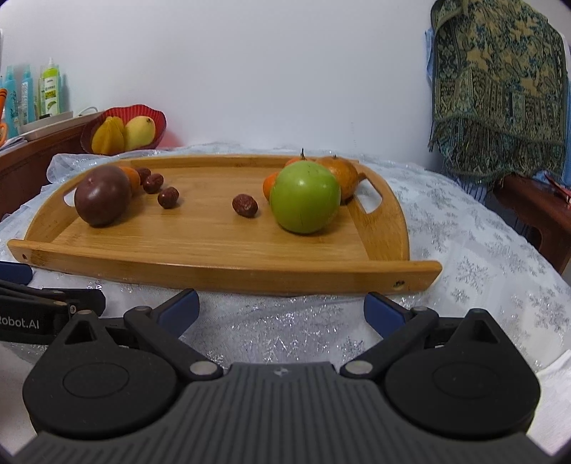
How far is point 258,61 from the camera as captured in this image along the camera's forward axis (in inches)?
22.79

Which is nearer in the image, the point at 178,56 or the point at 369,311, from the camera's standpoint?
the point at 369,311

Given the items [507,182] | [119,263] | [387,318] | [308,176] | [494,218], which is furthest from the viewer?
[507,182]

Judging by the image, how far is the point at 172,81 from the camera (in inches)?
23.54

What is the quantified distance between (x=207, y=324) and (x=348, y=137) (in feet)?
2.112

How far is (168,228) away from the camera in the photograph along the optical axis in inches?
8.82

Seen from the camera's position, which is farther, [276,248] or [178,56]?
[178,56]

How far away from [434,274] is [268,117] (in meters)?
0.605

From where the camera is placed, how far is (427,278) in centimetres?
16.0

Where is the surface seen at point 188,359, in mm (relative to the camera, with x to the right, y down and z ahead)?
(-24, 34, 59)

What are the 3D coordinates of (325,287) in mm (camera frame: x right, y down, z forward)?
(26, 37, 162)

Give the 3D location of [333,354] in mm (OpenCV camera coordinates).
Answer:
(28, 71, 136)

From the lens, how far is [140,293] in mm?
163

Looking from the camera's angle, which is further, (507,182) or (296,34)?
(296,34)

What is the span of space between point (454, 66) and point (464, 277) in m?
0.645

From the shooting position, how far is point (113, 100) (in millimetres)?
608

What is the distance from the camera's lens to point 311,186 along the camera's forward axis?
0.197 m

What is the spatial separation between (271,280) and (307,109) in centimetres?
59.3

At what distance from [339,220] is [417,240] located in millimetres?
80

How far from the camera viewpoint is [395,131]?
2.152ft

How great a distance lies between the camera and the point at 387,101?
618mm

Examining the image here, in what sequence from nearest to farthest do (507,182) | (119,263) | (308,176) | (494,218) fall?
(119,263) → (308,176) → (494,218) → (507,182)

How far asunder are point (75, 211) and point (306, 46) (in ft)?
2.034
